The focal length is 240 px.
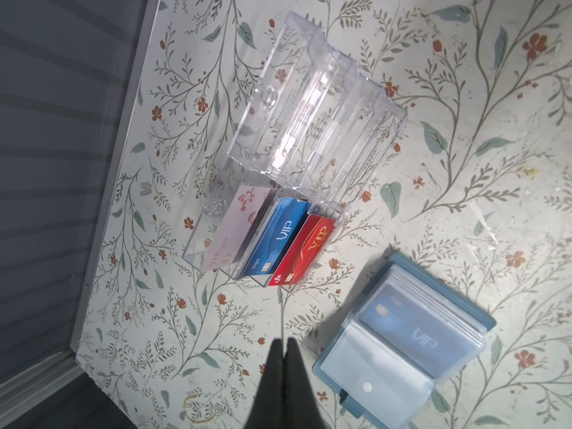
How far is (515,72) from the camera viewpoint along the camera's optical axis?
0.653 feet

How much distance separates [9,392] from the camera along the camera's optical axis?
42.3 centimetres

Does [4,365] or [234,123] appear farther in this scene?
[4,365]

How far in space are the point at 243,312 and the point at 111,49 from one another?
38.0 centimetres

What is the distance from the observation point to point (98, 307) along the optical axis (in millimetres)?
428

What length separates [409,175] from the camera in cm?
23.5

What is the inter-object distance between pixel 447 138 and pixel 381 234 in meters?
0.101

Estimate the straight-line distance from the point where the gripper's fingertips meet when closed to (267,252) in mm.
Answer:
140

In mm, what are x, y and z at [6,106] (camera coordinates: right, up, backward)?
(-312, 113, -265)

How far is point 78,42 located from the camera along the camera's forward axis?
29.2cm

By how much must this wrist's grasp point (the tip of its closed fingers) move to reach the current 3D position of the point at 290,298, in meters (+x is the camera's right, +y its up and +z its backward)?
(0.007, -0.046, -0.203)

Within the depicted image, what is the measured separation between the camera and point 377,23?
227 mm

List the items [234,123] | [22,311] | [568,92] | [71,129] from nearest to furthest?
[568,92] < [234,123] < [71,129] < [22,311]

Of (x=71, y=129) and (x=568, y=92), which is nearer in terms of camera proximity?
(x=568, y=92)

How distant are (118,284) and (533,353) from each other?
0.538 metres

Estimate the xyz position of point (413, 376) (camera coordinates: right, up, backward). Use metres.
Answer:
(0.125, -0.148, -0.237)

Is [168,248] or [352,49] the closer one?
[352,49]

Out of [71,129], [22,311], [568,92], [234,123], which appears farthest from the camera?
[22,311]

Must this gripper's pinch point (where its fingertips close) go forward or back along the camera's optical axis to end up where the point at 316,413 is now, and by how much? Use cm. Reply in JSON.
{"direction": "back", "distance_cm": 3.3}

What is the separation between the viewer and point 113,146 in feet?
1.285

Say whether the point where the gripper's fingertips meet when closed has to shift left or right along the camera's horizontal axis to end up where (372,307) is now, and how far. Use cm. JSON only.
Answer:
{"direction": "right", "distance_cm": 8.8}

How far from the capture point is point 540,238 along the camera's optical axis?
20.8cm

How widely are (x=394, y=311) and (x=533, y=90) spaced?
20.7cm

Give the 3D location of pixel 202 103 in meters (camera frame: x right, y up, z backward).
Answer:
(-0.105, 0.131, -0.302)

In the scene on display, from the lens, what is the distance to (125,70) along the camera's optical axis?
353mm

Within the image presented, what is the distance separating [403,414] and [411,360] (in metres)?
0.053

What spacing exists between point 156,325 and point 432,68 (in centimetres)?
47.7
